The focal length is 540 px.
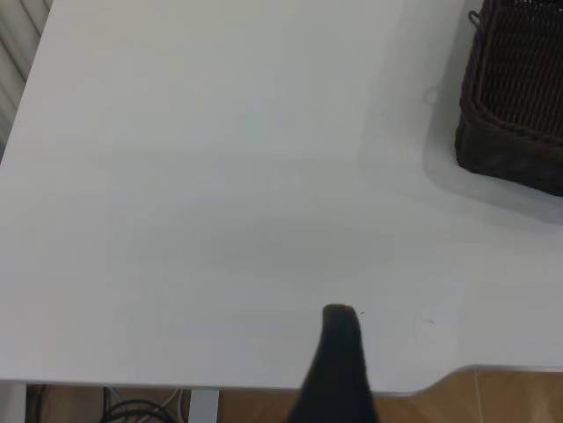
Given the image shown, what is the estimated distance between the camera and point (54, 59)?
61.1 cm

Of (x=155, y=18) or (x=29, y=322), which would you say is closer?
(x=29, y=322)

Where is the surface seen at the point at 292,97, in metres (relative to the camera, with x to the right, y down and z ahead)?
(0.005, -0.132, 0.588)

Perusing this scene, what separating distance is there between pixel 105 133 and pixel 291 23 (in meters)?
0.250

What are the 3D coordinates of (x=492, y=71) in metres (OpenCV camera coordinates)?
(0.223, -0.160, 0.594)

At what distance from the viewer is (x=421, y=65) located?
0.608 m

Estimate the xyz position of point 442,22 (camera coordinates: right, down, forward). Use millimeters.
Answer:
(181, -229, 637)

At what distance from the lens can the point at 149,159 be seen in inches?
21.74

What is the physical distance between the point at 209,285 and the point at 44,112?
0.884 ft

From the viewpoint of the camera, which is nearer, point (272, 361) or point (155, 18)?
point (272, 361)

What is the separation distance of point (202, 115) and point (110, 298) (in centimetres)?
21.5

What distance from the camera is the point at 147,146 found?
1.833ft

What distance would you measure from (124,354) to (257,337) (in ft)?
0.375

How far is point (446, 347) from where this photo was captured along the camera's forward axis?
469 millimetres

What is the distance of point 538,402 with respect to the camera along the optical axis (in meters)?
1.130

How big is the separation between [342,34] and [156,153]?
0.845 feet

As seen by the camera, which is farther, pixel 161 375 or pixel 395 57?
pixel 395 57

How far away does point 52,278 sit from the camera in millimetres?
496

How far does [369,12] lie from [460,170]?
9.11 inches

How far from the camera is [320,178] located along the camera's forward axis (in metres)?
0.544

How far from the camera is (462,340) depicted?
47.1cm
